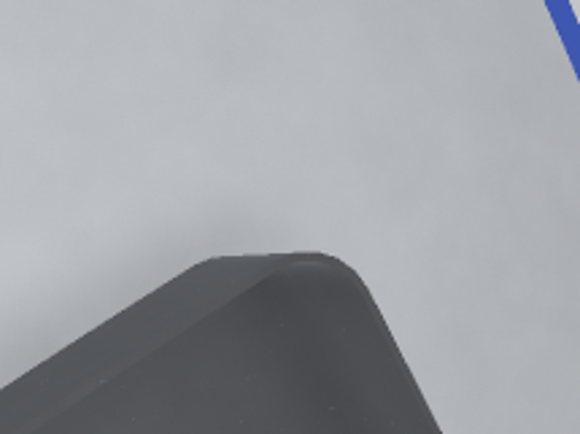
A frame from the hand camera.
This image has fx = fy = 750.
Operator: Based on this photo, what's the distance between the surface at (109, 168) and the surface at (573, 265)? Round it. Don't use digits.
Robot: twenty-five centimetres
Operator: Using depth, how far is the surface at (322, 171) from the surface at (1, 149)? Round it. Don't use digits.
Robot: fourteen centimetres
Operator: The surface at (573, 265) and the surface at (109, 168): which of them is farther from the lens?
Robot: the surface at (573, 265)
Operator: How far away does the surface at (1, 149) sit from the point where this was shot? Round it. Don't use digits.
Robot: twenty-seven centimetres
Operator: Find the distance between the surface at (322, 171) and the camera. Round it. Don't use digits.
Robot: thirty-three centimetres
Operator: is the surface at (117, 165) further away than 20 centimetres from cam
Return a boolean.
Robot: true
